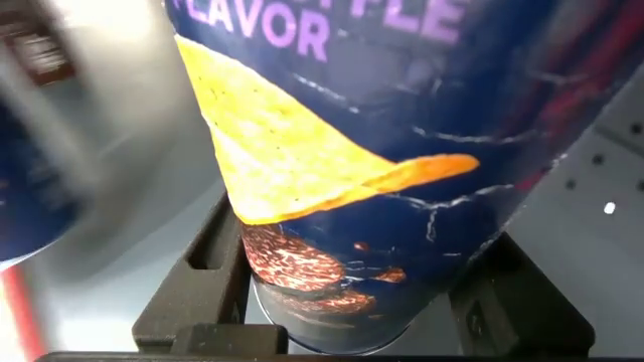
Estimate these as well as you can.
Which is closer to where the photo was taken from, the point at <43, 268> or the point at <39, 80>?
point at <43, 268>
Which object, the point at <435, 333> or the point at <551, 214>, has more distance to the camera?
point at <551, 214>
Between the point at <193, 173> and the point at <100, 95>, which is nearer the lens?
point at <193, 173>
How far does the camera sit from the point at <110, 326>, in cm?
18.1
